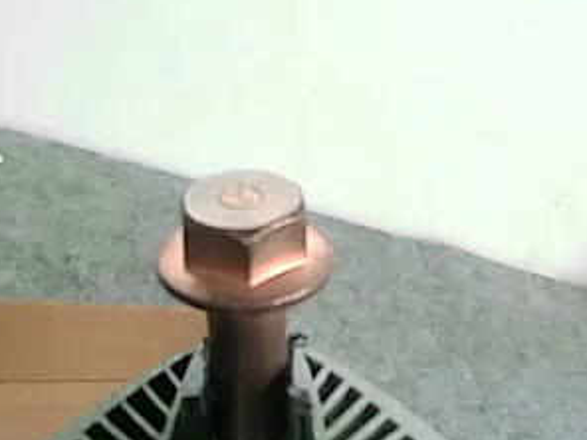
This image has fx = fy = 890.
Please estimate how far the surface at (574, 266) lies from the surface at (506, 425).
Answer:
Roughly 19.9 cm.
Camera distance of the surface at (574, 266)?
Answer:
Approximately 66.9 cm.
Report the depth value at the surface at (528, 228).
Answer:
It's roughly 63.2 cm from the lens.
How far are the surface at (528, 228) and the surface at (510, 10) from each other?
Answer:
They're about 17.7 cm apart.
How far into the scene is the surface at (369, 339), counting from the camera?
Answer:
50.8 cm or so.
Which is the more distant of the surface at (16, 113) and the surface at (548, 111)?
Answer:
My answer is the surface at (548, 111).
